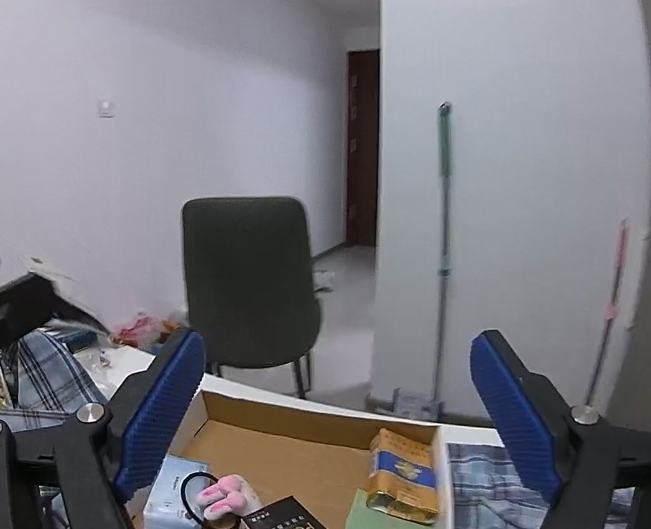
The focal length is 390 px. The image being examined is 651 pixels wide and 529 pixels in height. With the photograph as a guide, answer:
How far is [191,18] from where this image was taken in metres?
1.878

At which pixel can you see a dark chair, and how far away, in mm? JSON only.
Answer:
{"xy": [247, 280], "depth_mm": 1067}

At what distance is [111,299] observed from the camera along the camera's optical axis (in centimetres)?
177.5

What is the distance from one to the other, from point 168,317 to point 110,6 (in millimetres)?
1732

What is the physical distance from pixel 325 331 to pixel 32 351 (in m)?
2.218

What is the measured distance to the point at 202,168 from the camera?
7.430ft

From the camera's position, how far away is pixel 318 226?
12.380ft

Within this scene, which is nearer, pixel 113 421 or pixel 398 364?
pixel 113 421

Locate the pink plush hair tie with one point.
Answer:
(224,496)

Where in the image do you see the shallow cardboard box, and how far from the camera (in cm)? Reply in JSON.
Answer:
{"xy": [310, 423], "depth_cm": 35.4}

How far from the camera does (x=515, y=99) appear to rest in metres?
1.064

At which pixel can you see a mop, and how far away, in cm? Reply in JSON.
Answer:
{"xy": [442, 248], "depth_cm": 127.7}

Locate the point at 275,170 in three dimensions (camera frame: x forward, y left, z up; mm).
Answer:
(2997, 392, 730)

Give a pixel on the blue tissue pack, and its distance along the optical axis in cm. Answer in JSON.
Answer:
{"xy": [174, 500], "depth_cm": 24.3}

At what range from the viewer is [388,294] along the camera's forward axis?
4.620 feet

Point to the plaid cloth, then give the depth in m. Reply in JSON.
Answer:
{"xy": [489, 477], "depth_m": 0.304}

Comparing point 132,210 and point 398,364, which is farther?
point 132,210

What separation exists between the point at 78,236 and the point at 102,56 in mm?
862

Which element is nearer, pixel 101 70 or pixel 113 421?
pixel 113 421

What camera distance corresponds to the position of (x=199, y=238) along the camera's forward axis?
1.017 meters

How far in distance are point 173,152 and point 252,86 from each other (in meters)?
0.900

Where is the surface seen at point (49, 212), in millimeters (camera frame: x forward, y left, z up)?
(1388, 1208, 196)

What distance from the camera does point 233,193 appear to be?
258.0cm
